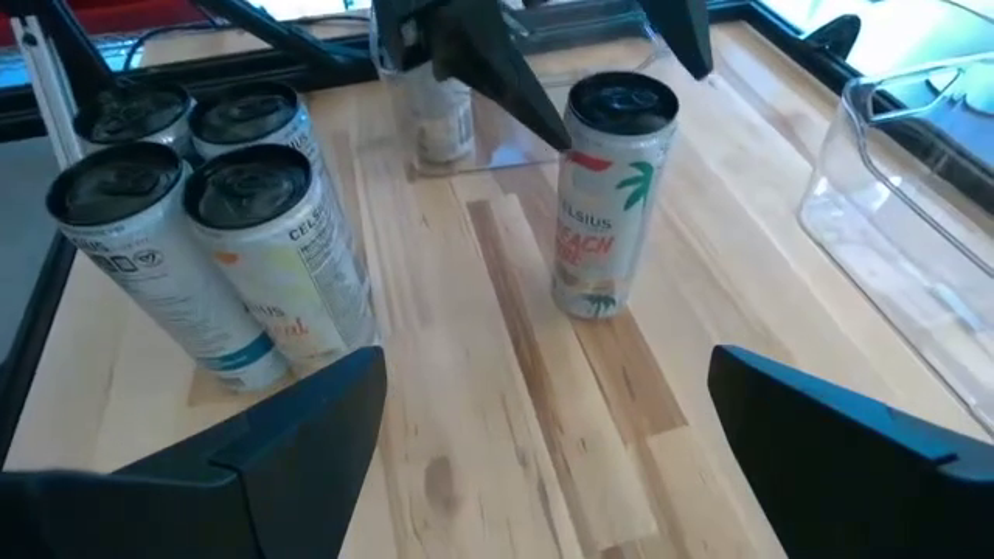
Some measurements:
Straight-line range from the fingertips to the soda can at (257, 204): 16.2 cm.
